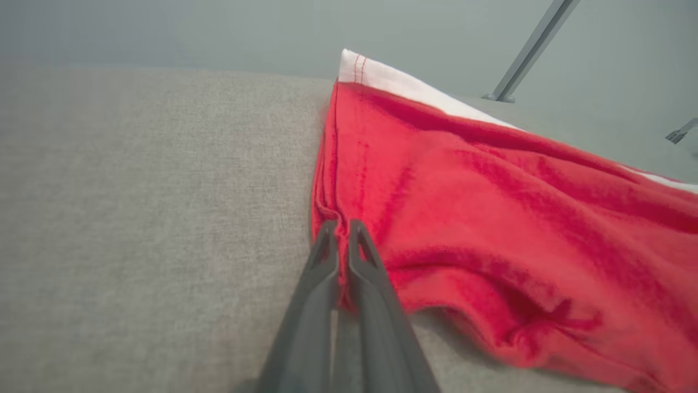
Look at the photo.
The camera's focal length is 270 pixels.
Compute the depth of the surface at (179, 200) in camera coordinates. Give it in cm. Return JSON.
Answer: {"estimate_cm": 10.8}
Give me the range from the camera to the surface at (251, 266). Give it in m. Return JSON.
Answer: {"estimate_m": 0.096}
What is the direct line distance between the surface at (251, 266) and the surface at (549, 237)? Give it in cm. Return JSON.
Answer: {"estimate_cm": 13.8}
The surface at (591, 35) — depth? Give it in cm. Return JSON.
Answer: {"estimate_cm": 54.7}
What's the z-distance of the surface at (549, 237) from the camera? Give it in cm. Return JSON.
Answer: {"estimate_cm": 13.1}
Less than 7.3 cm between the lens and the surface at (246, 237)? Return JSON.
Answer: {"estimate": false}
